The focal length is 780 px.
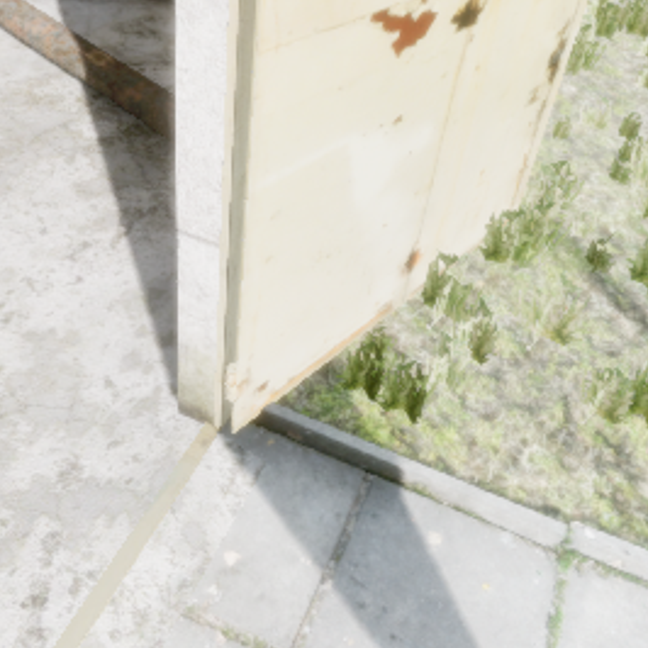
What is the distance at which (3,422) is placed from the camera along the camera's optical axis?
390cm

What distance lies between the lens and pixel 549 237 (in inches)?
212

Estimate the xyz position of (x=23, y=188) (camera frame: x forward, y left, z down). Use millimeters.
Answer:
(5177, 2010, -927)

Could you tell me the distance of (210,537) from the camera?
12.1 ft

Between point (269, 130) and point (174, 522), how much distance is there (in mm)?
1871

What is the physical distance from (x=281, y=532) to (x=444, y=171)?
6.61 ft

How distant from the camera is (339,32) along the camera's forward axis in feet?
9.14

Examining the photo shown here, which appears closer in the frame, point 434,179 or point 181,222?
point 181,222

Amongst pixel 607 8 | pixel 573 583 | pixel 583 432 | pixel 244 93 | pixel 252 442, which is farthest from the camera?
pixel 607 8

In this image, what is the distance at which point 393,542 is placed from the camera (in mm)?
3799

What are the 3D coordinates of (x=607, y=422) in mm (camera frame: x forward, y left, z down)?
(4443, -1595, 527)

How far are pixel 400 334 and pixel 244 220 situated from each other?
195 centimetres

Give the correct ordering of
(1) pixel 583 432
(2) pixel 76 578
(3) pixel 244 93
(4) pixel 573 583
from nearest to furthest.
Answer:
(3) pixel 244 93 < (2) pixel 76 578 < (4) pixel 573 583 < (1) pixel 583 432

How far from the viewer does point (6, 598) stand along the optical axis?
131 inches

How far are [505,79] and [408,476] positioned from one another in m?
2.15

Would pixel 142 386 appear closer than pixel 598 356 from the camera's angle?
Yes

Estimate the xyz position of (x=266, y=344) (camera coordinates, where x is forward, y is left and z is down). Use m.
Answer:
(3.72, 0.27, 0.08)

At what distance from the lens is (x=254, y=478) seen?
3.95m

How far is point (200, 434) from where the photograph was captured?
3951 millimetres

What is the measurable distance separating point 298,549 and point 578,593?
1.29m

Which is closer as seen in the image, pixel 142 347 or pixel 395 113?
pixel 395 113

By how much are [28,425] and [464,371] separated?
2340mm

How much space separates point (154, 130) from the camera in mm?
5756
